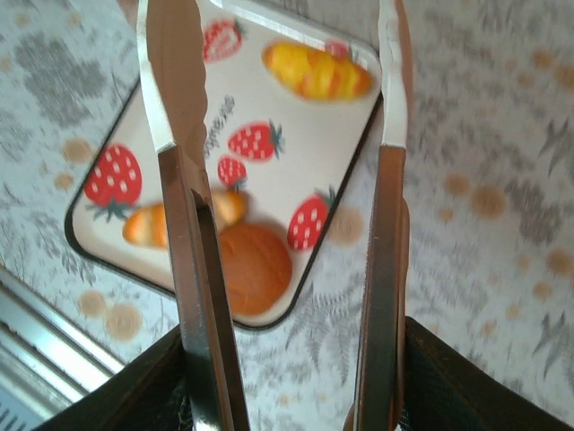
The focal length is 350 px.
[request] With 10 cm more along my pointing direction, would I still be short of the bun located at (256, 270)? Reply YES or NO.
[reply] YES
[request] Quick one: lateral offset from the jaws to the bun located at (256, 270)? Round it.
[reply] left 3 cm
